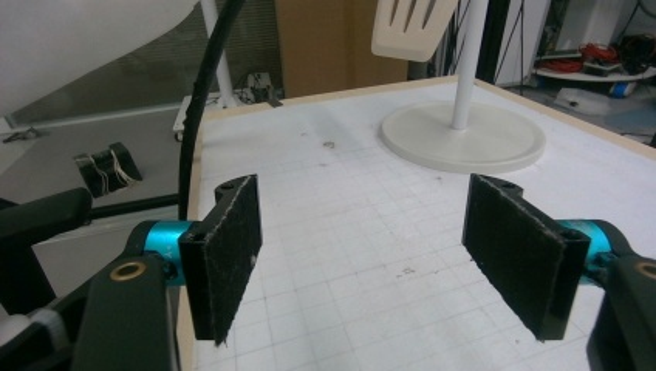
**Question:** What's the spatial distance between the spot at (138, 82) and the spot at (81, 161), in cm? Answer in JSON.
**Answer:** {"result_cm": 101.8}

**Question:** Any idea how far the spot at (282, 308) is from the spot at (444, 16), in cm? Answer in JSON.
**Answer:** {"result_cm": 26.6}

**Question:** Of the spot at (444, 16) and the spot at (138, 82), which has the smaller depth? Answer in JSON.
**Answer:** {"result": "spot at (444, 16)"}

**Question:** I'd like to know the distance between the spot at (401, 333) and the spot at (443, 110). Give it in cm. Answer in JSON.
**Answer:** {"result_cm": 38.4}

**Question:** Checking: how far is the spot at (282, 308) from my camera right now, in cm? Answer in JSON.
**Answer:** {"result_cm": 24.0}

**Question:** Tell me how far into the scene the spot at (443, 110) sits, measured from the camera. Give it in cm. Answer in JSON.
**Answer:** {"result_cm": 51.3}

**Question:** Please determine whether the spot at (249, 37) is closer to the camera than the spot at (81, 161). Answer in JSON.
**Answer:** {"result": false}

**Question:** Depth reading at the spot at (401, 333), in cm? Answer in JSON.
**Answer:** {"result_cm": 21.9}

